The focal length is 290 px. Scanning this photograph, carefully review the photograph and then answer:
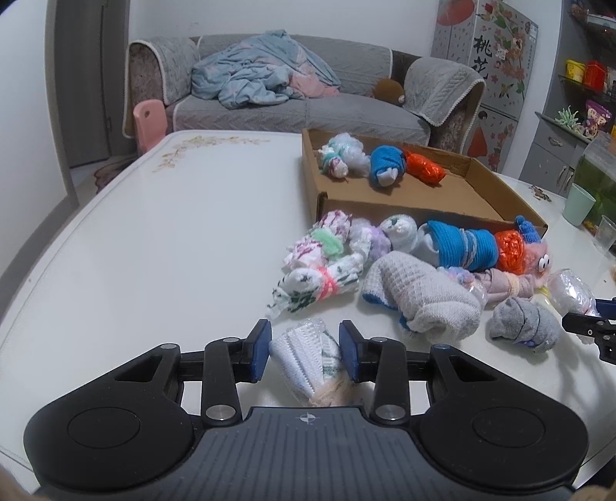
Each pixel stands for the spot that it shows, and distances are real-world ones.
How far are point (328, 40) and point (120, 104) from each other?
137.2 centimetres

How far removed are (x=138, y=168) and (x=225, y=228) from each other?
0.770 ft

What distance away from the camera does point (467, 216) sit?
0.884 feet

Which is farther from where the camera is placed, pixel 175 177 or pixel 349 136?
pixel 349 136

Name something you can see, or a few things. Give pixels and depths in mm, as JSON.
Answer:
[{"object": "blue yarn-wrapped roll", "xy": [462, 247], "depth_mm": 242}, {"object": "counter", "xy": [154, 239], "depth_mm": 261}, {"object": "white ribbed sock roll", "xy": [304, 358], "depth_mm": 120}]

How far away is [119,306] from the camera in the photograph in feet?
0.643

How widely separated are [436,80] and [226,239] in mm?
1306

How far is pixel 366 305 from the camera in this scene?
0.228 m

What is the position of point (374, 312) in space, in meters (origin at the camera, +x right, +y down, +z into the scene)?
(0.053, 0.040, 0.223)

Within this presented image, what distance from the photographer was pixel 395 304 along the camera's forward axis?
0.214 meters

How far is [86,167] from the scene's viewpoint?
1487 mm

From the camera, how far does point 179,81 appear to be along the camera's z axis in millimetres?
1056

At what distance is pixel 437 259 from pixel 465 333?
0.294 feet

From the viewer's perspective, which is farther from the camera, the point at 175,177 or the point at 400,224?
the point at 175,177

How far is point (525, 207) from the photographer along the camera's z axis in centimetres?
32.8

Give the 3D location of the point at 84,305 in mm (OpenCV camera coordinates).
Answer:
(-189, 37, 190)

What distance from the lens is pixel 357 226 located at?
0.247 m
